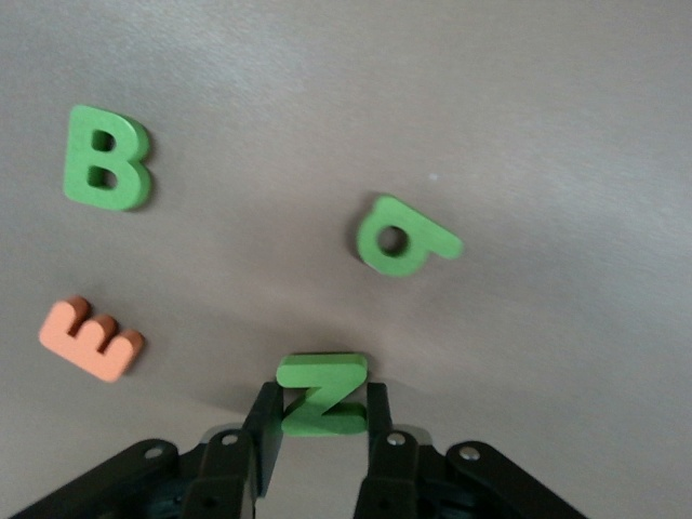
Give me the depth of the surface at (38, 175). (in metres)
0.142 m
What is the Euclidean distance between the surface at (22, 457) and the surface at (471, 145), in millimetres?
215 mm
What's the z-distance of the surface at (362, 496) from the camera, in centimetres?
8.7 cm
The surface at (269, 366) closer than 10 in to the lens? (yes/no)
yes
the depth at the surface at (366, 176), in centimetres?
14.2 cm
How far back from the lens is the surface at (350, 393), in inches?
6.3 in
